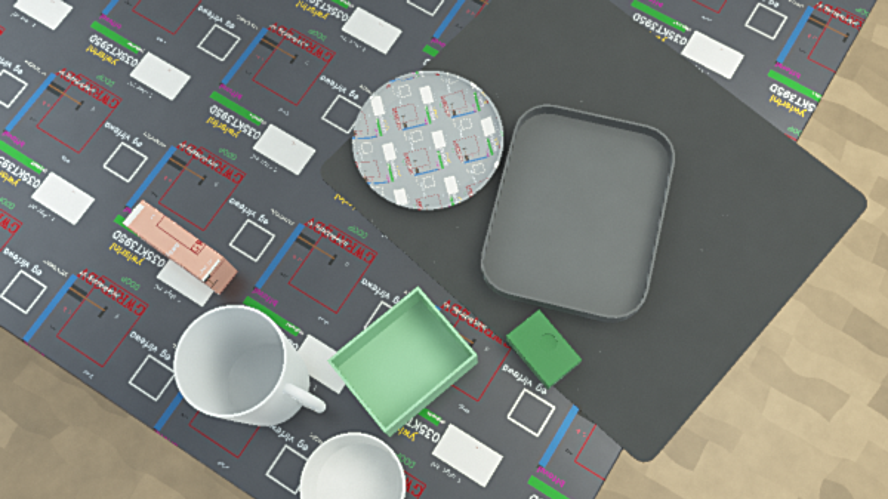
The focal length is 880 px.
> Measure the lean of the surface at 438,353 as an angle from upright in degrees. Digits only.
90
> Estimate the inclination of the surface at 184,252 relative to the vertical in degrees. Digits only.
89
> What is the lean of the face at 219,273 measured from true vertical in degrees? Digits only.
1
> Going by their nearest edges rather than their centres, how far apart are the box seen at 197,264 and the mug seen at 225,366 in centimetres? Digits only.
6.3
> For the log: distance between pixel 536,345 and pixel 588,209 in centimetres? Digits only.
15.8
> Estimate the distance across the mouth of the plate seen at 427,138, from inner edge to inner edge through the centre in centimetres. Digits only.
15.4
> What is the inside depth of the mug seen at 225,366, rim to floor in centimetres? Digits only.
12.6
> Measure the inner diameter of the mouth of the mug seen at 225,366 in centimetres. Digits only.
9.3
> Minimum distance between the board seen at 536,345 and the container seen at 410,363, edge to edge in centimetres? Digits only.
3.6
